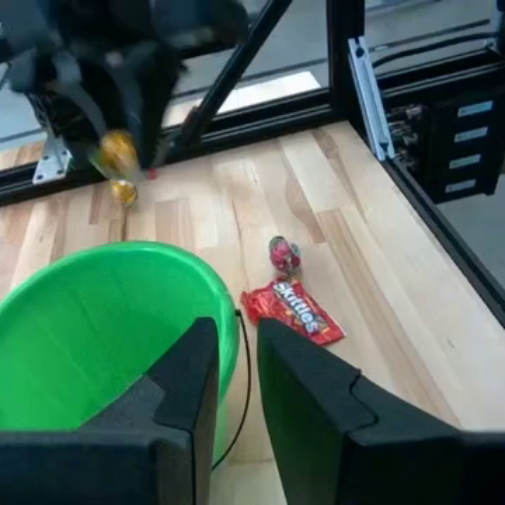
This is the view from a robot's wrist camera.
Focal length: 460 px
Which side border of the image, left or right, has more space between it and the green basket at <84, 327>?
Answer: right
From the camera's perspective, should a hand pushing the shiny red candy packet at <281, 302> sideways toward the gripper start on its right or left side?
Answer: right
